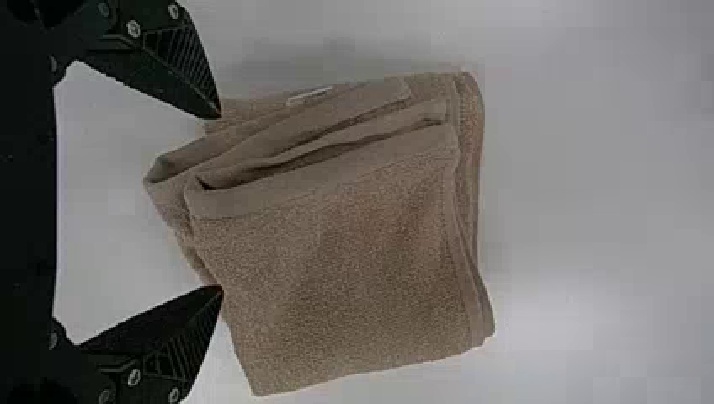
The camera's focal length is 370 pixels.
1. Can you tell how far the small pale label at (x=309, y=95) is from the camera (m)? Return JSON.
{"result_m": 0.236}
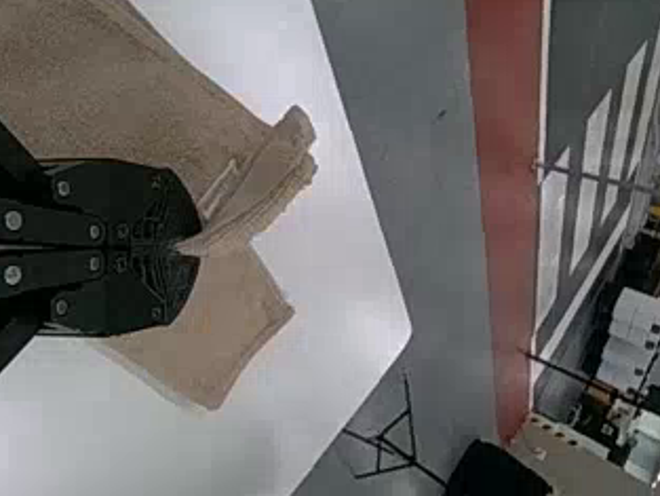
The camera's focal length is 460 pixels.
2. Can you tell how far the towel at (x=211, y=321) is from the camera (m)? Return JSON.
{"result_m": 0.522}
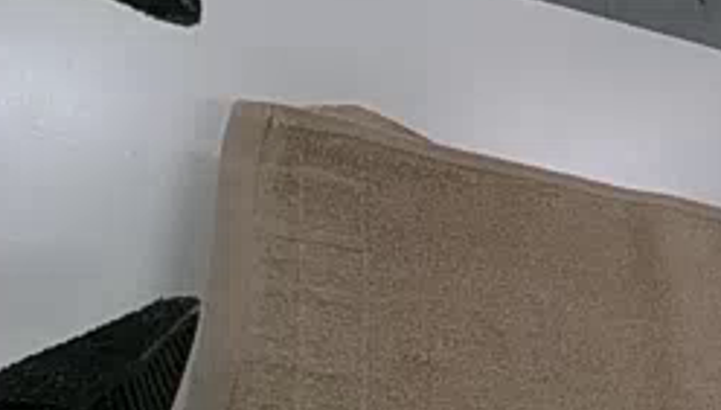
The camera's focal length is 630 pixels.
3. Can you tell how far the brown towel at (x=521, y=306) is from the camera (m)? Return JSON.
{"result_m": 0.306}
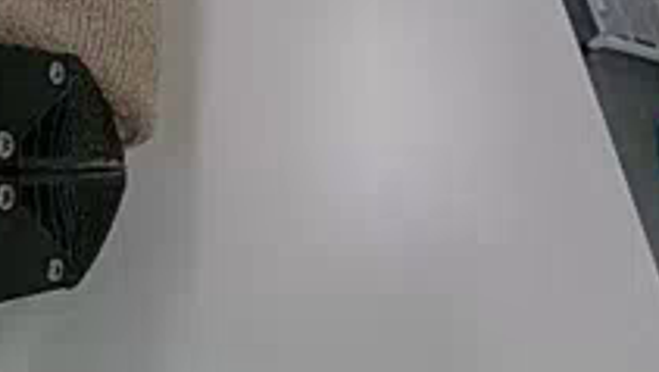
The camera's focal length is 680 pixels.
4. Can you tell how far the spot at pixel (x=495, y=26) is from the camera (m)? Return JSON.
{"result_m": 0.351}
